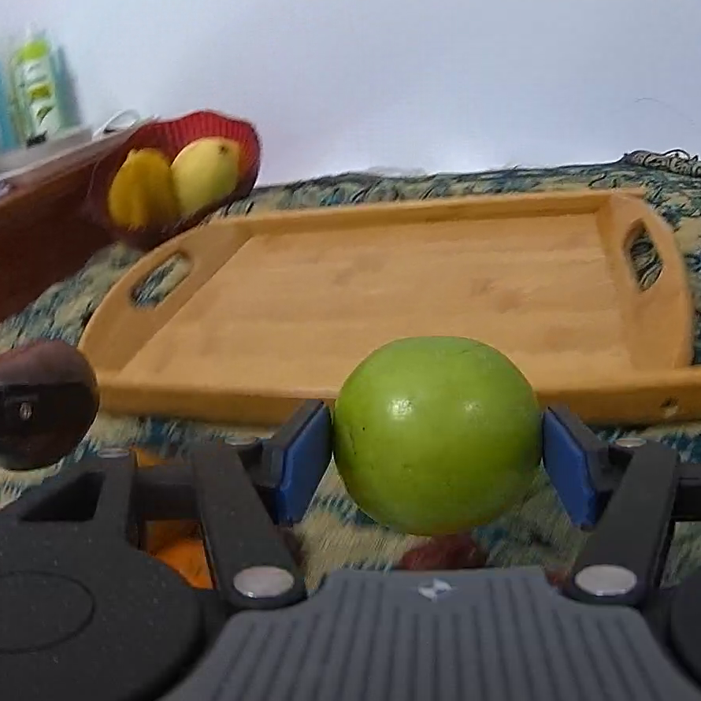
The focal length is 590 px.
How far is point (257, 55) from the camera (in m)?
0.780
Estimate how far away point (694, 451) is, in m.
0.232
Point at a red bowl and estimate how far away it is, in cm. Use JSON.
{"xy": [166, 137], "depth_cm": 72.2}
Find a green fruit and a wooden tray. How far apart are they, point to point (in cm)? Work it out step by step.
Green fruit: at (437, 421), depth ≈ 12.4 cm
Wooden tray: at (284, 300), depth ≈ 39.3 cm
Offset in the image plane ≈ 10.6 cm
Depth offset = 39.3 - 12.4 = 26.9 cm
Distance = sqrt(offset in the image plane^2 + depth offset^2) = sqrt(10.6^2 + 26.9^2) = 28.9 cm
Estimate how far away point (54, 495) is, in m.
0.070
